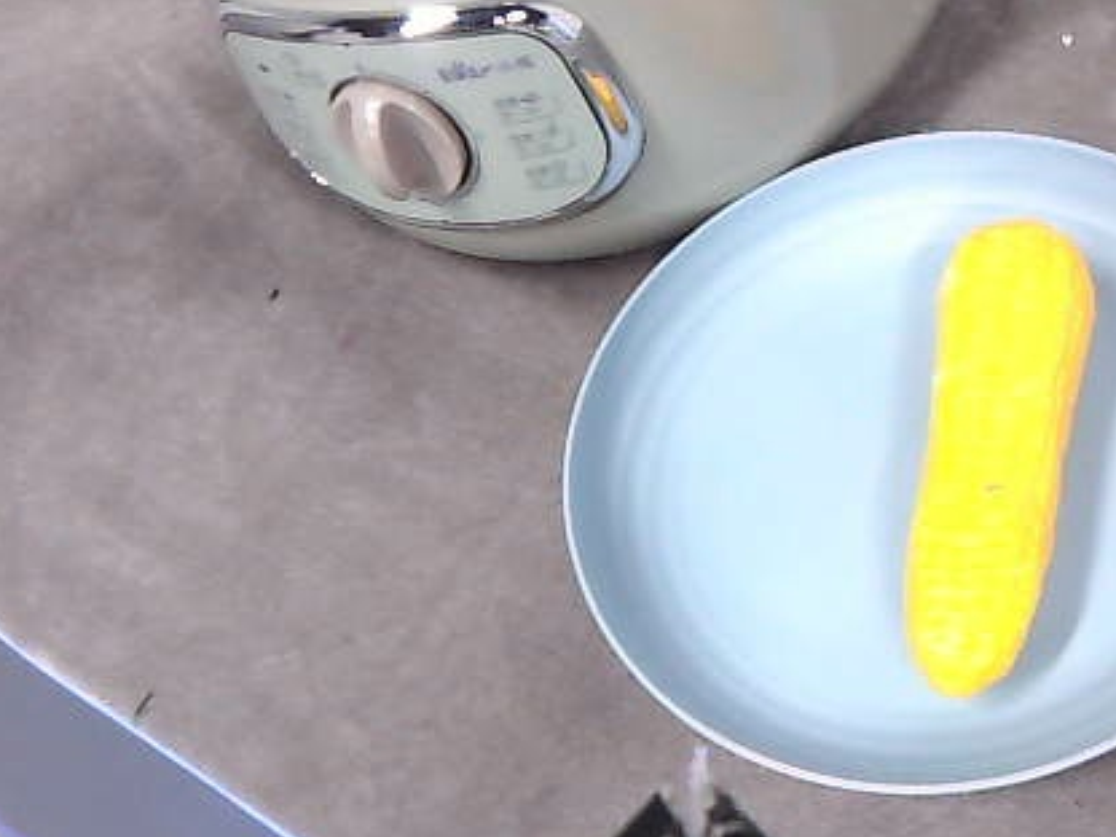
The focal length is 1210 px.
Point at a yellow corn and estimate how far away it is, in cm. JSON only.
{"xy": [1020, 288], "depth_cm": 31.5}
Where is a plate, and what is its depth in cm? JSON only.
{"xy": [752, 409], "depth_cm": 36.5}
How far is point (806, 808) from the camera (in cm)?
31.6
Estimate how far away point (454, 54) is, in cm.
31.0
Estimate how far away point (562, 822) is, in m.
0.33
